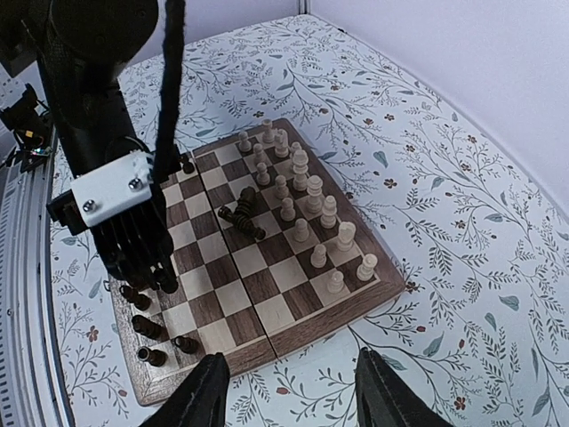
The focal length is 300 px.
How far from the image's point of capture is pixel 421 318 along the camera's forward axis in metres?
0.280

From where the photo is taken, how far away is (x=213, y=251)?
0.309m

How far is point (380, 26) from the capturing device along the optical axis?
0.569m

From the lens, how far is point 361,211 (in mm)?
359

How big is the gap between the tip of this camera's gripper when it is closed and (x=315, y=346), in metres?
0.198

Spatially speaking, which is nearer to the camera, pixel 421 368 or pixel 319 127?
pixel 421 368

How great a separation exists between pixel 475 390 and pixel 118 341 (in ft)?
1.251

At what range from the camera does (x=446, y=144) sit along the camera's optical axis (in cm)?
42.0

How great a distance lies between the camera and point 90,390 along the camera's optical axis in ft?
0.800

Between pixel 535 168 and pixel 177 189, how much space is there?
1.809 ft

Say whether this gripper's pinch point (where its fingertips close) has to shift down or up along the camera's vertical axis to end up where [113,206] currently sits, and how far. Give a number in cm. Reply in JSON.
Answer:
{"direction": "up", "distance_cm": 5.4}

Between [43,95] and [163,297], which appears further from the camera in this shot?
[43,95]

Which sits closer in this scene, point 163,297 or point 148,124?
point 163,297

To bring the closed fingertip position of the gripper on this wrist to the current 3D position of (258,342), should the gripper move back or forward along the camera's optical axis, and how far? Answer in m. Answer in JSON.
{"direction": "forward", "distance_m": 0.162}

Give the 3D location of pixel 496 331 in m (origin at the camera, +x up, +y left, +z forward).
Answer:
(-0.132, -0.232, 0.261)

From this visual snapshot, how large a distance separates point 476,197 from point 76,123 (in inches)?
17.57

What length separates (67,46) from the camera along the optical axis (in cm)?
9.6

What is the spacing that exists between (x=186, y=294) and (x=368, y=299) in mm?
178

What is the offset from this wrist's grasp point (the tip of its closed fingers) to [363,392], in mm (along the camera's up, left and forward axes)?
(-8, -24, -7)

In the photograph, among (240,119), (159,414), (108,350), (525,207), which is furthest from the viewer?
(240,119)

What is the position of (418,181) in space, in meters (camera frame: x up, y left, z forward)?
(0.040, -0.178, 0.380)

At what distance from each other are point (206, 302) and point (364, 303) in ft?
0.497

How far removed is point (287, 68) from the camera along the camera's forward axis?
556mm

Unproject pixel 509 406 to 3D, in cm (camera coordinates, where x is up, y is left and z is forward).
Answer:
(-20.4, -23.5, 21.2)

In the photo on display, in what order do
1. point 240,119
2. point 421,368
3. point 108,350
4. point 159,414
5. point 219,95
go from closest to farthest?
point 159,414, point 421,368, point 108,350, point 240,119, point 219,95

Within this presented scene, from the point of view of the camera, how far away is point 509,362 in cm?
23.8

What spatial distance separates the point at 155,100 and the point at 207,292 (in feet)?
1.372
